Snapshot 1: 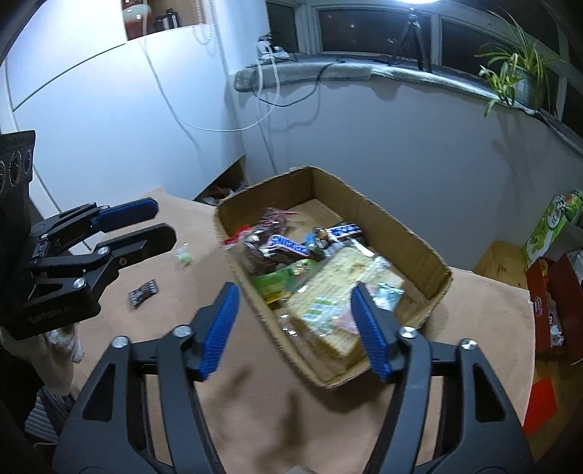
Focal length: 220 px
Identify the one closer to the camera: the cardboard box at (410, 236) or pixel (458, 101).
The cardboard box at (410, 236)
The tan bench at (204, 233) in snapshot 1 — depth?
0.35 m
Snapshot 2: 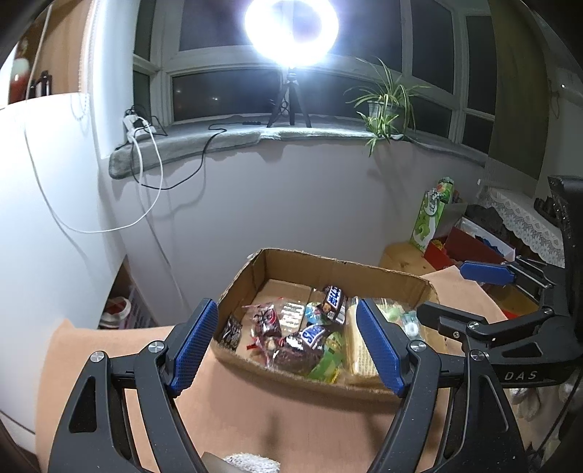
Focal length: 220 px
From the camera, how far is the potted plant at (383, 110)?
0.53 m
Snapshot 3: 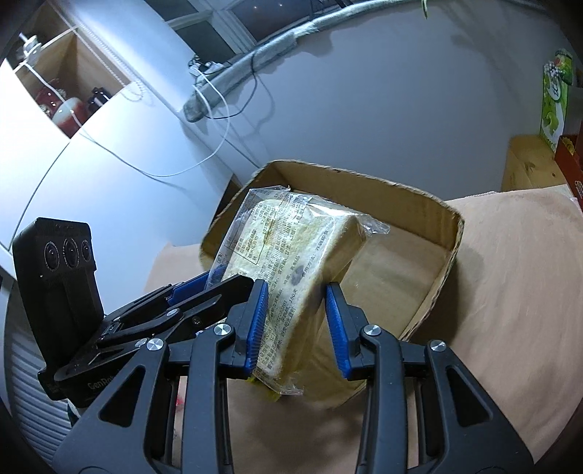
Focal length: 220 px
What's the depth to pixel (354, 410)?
0.14 m
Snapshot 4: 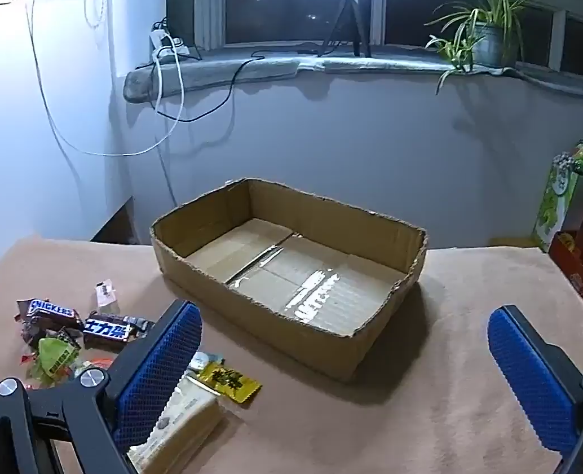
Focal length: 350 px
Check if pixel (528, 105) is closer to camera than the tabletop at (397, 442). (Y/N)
N
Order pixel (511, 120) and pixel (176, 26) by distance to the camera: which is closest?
Pixel (511, 120)
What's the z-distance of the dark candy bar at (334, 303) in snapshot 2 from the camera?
0.27 m
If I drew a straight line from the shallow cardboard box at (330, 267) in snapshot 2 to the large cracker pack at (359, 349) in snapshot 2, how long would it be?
0.13 m
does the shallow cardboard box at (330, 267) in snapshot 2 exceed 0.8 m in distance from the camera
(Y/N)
N
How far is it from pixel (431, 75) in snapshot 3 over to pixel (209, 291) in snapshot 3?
0.60 m
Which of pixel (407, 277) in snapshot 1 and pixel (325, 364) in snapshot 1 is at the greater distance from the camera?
Pixel (407, 277) in snapshot 1
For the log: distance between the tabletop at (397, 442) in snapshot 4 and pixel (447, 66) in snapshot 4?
0.70 m
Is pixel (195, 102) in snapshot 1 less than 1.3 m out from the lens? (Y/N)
Y
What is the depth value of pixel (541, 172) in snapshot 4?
0.71 m
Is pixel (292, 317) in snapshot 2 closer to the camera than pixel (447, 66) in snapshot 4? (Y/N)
Y
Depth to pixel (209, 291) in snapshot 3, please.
0.11 m
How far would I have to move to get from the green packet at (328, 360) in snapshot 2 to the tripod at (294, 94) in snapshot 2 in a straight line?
0.66 m
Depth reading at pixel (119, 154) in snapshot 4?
0.80 m
